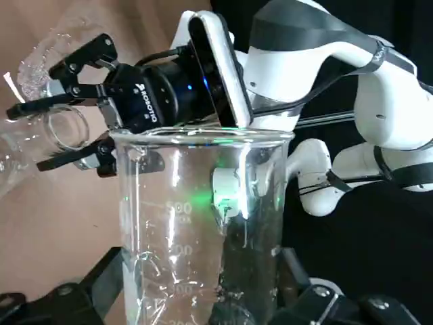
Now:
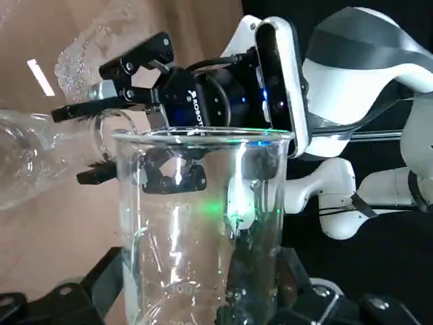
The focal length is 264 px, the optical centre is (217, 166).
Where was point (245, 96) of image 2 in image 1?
[190, 84]
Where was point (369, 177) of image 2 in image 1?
[340, 153]
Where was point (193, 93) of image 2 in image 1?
[141, 85]
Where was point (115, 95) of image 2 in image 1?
[62, 92]
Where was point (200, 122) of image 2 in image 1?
[151, 111]
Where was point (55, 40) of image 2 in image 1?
[14, 50]
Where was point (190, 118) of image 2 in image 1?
[140, 108]
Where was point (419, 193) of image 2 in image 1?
[383, 163]
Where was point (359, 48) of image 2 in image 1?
[293, 32]
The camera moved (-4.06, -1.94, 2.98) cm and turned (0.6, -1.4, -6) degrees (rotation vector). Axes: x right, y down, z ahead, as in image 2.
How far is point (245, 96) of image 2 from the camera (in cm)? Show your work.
In image 1: (190, 84)
Lens distortion: small
Without the rotation = (190, 84) rotated by (-0.6, 1.4, 6) degrees = (205, 85)
Disparity in x = 205 - 245 = -40 px
Pixels from centre = 205 - 217 = -12 px
Depth = (focal length · move right - pixels from centre · move ahead) / disparity = (264 · (-4.06) - (-12) · 2.98) / (-40) = (-1071.84 - (-35.76)) / (-40) = -1036.08 / (-40) = 25.9 cm
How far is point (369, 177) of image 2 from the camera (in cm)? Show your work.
In image 1: (340, 153)
Lens distortion: small
Without the rotation = (340, 153) rotated by (-0.6, 1.4, 6) degrees = (348, 169)
Disparity in x = 348 - 369 = -21 px
Pixels from centre = 348 - 217 = 131 px
Depth = (focal length · move right - pixels from centre · move ahead) / disparity = (264 · (-4.06) - 131 · 2.98) / (-21) = (-1071.84 - 390.38) / (-21) = -1462.22 / (-21) = 69.6 cm
